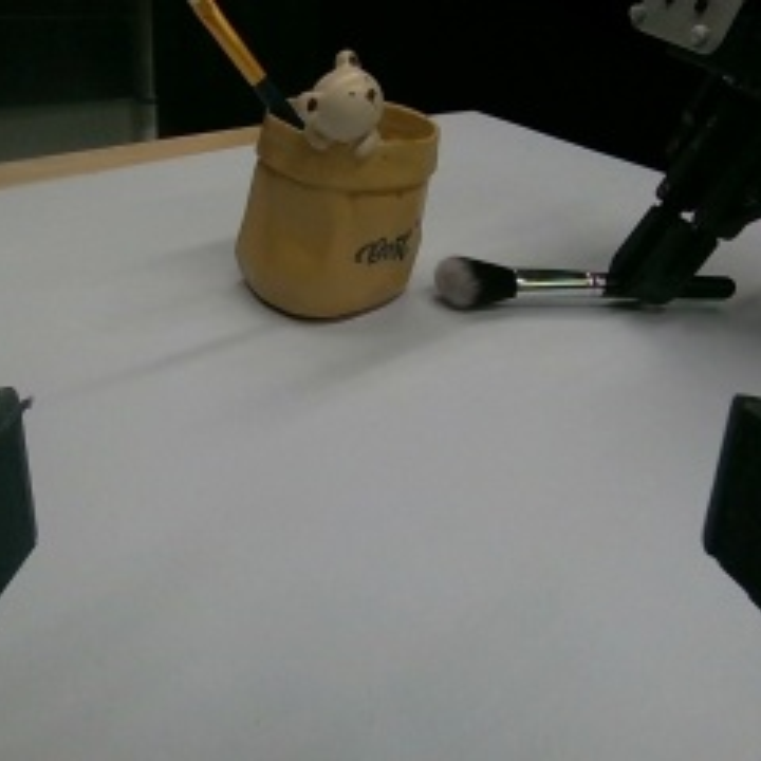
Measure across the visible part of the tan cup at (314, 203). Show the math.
Real size ≈ 7.3 cm
Edge pixels: (251, 190), (418, 225)
Size in the image = √((418 - 251)² + (225 - 190)²) = 171 px
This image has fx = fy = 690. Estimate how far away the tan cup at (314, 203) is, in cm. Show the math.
Distance = focal length × real size / size in the image = 690 × 7.3 / 171 = 29.5 cm
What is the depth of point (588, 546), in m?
0.209
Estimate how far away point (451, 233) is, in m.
0.403
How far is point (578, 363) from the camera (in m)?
0.296
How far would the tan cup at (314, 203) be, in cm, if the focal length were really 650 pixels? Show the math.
Distance = focal length × real size / size in the image = 650 × 7.3 / 171 = 27.7 cm
